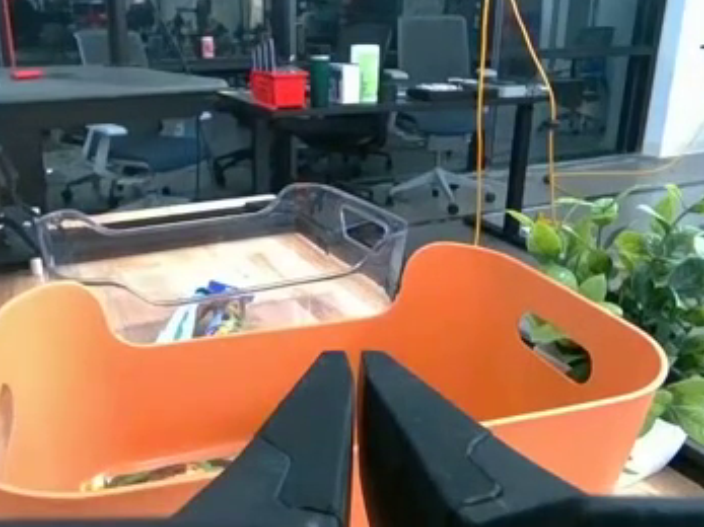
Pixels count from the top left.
- camera depth of point (362, 203): 0.74 metres.
- point (662, 7) camera distance: 4.93 metres.
- point (362, 203) ↔ point (94, 181) distance: 2.36 metres.
- point (459, 230) camera depth: 3.53 metres.
